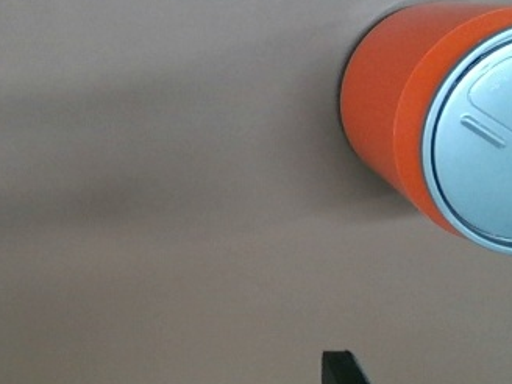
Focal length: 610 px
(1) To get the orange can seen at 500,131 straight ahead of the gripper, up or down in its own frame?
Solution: Up.
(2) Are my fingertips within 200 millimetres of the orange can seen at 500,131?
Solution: No.
